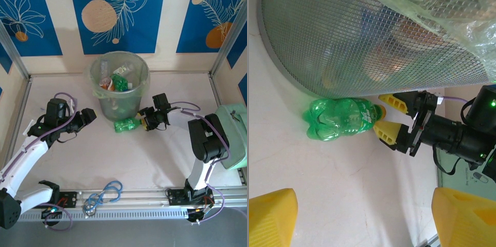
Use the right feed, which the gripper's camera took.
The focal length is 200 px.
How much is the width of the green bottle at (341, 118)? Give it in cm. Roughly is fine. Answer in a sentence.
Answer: The width of the green bottle at (341, 118) is 6 centimetres.
